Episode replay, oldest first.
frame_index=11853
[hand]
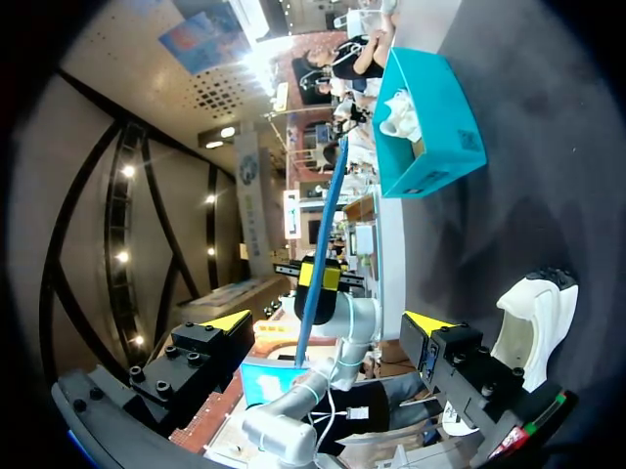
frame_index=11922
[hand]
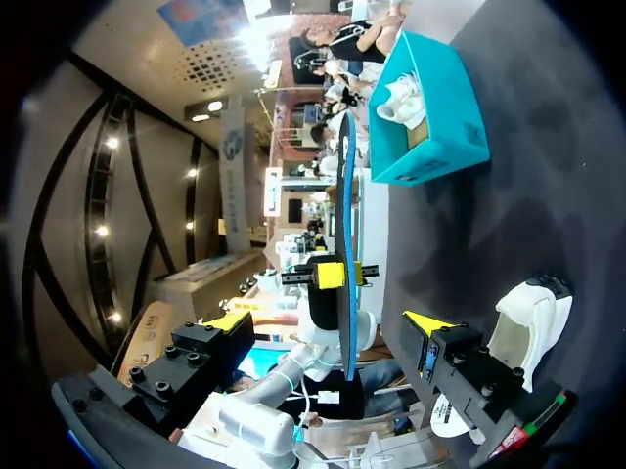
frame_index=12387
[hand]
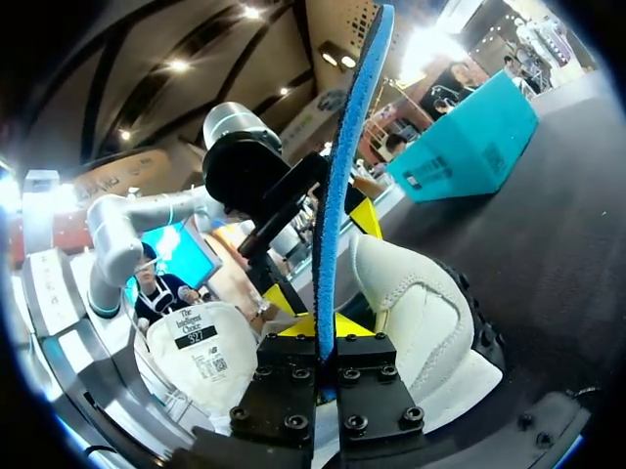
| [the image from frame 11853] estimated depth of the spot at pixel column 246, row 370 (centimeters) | 129 |
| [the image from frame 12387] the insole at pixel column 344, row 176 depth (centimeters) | 7 |
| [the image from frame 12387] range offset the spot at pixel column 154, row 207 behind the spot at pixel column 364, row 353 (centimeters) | 32 |
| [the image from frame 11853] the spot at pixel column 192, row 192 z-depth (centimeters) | 553 |
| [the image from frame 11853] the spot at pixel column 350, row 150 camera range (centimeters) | 218 |
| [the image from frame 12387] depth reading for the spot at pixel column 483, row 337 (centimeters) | 8 |
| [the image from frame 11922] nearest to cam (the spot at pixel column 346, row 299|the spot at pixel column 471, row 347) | spot at pixel column 471, row 347 |
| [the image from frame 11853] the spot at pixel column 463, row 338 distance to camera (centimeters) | 6 |
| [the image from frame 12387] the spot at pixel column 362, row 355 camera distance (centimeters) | 7 |
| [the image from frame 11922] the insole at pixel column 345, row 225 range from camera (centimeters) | 16 |
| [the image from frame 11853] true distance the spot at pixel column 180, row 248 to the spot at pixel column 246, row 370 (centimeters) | 536 |
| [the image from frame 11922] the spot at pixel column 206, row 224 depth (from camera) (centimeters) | 658 |
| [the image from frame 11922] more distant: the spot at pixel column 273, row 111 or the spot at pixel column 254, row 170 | spot at pixel column 254, row 170 |
